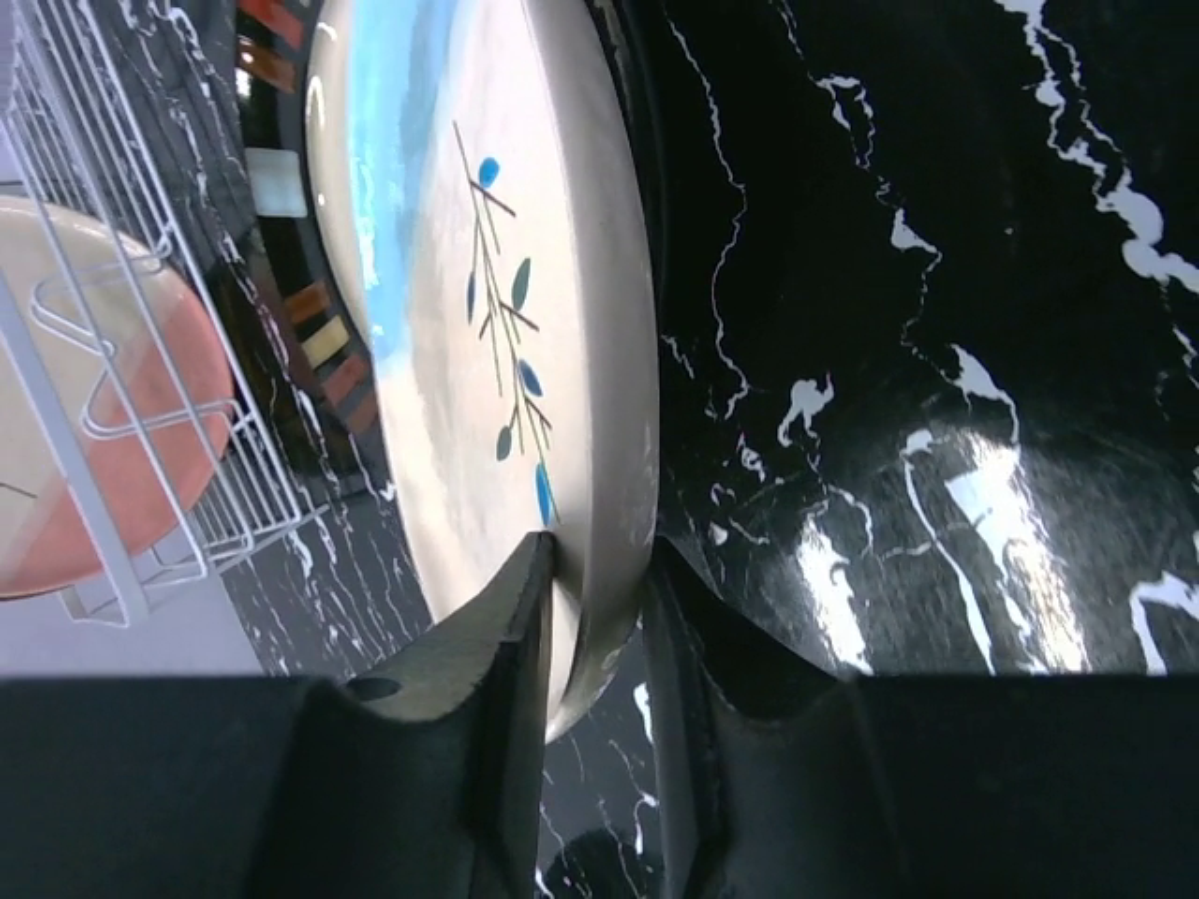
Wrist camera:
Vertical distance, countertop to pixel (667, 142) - 0mm.
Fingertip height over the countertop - 72mm.
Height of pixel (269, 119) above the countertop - 22mm.
